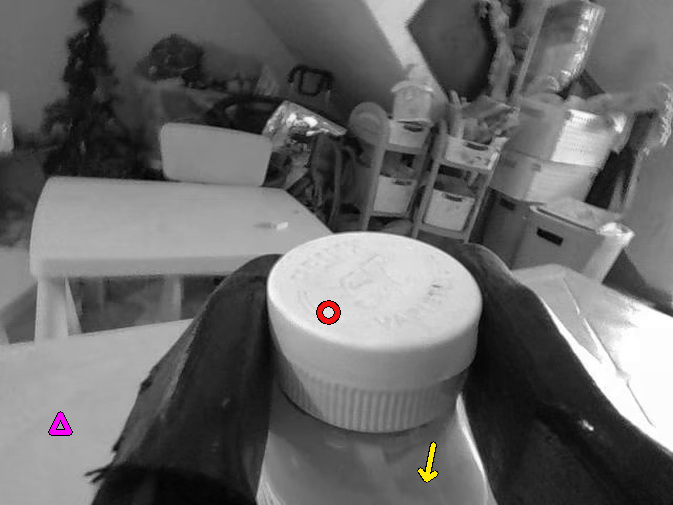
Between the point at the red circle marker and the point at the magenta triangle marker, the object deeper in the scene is the point at the magenta triangle marker.
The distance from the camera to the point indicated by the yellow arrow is 0.076 meters.
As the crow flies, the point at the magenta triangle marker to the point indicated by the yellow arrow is 0.184 meters.
